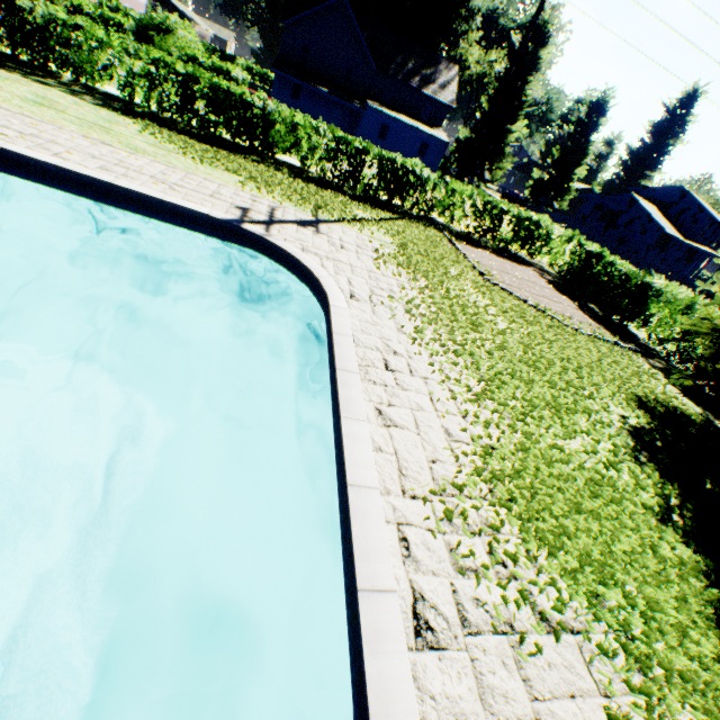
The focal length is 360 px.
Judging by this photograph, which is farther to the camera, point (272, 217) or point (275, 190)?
point (275, 190)

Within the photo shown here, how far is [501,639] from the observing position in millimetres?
2641

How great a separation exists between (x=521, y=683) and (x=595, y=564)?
161 centimetres

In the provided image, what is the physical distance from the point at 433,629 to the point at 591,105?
6239 cm

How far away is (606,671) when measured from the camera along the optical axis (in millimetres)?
2742

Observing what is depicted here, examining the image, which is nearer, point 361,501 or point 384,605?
point 384,605

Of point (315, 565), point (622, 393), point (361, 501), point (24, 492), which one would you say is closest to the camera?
point (361, 501)

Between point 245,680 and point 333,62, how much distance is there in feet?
168

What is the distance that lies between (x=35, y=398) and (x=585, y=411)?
9.15 metres

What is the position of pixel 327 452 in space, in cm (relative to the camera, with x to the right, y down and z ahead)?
(-37, 108, 421)

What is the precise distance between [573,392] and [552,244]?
1331cm

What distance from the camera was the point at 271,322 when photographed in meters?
7.91

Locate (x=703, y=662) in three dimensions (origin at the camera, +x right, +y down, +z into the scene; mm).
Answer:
(2935, 2579, 3074)

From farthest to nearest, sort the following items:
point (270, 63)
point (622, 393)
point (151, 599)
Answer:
point (270, 63) → point (622, 393) → point (151, 599)

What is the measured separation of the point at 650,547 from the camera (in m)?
4.00

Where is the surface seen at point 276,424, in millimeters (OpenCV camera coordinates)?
(-1710, 1320, 7344)

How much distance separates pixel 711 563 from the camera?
410 cm

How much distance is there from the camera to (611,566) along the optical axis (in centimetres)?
354

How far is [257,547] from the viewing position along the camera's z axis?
5.21 metres

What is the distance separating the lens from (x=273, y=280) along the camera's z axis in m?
7.49

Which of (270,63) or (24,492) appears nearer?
(24,492)

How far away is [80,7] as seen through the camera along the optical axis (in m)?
21.9

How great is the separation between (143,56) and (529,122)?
81749 millimetres
